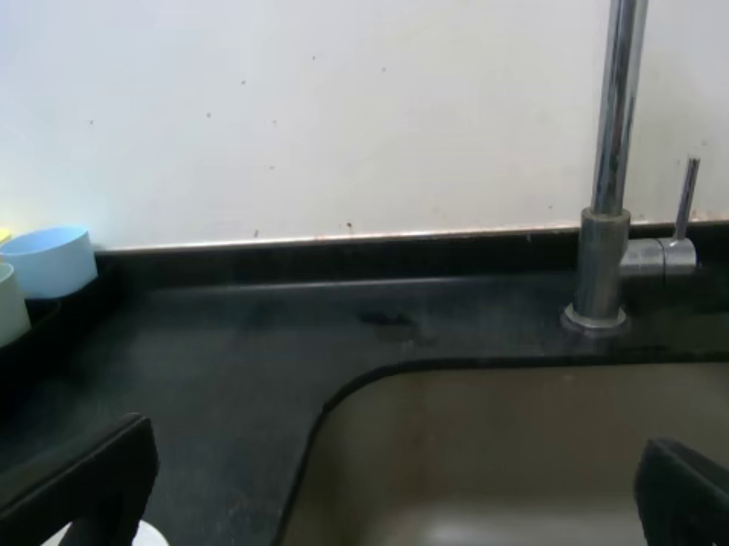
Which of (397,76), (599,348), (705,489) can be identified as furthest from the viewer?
(397,76)

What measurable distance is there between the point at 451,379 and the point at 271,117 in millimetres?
301

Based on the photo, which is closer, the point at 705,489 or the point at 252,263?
the point at 705,489

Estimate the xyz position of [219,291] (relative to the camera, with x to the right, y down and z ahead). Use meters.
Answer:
(-0.145, 0.019, 0.512)

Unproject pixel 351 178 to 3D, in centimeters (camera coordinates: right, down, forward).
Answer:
(-1.2, -9.4, 49.6)

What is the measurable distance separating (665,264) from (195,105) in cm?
44.2

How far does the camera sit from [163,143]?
0.503m

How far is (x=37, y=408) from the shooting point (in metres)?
0.386

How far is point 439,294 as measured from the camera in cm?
46.7

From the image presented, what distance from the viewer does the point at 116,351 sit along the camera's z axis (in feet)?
1.448

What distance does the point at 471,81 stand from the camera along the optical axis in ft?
1.473

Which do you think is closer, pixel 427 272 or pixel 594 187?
pixel 594 187

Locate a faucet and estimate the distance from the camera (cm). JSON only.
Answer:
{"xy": [611, 181], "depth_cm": 36.3}

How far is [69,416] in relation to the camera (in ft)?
1.224

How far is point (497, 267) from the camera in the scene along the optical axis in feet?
1.608

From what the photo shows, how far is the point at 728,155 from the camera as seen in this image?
0.447 metres

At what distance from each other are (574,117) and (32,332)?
0.502 m

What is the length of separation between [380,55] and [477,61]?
0.288 feet
